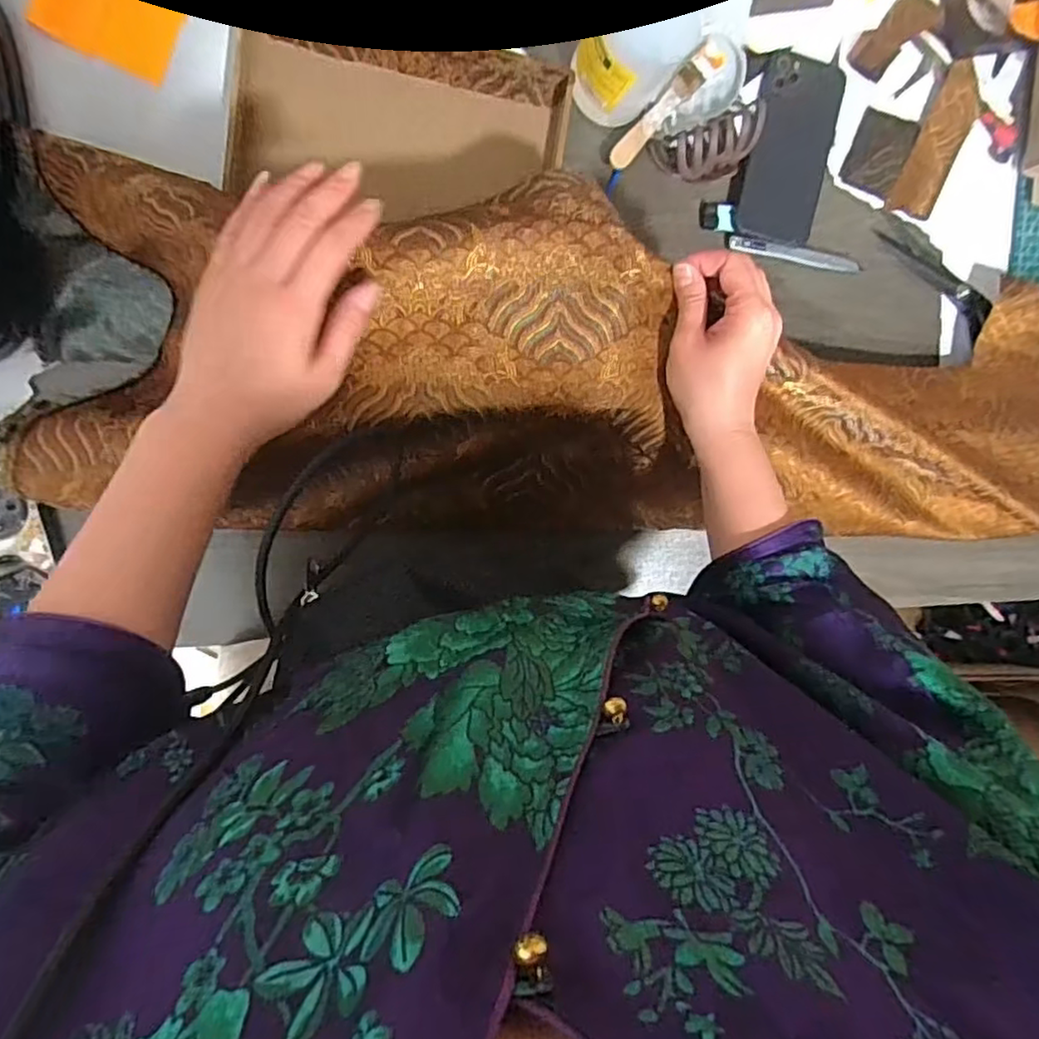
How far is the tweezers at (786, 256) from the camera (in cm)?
64.1
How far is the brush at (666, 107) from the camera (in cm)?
58.8
